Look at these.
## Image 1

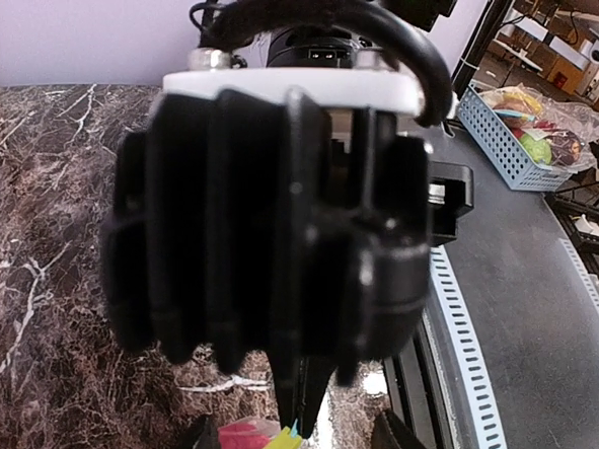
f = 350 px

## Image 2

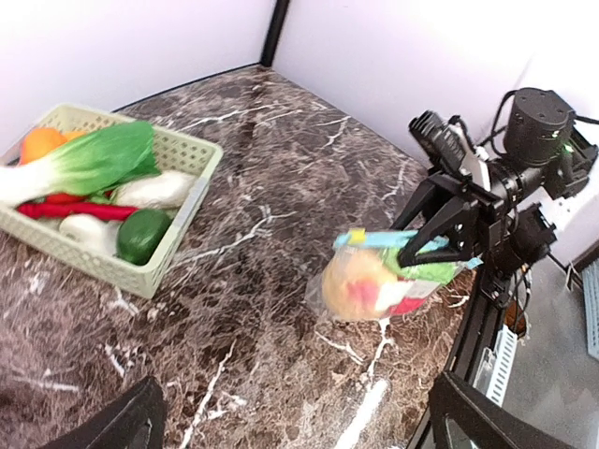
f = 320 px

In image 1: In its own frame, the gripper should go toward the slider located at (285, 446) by 4 millimeters to the left and 25 millimeters down.
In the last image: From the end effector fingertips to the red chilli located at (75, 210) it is 369 millimeters.
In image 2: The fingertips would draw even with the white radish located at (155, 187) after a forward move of 302 millimeters.
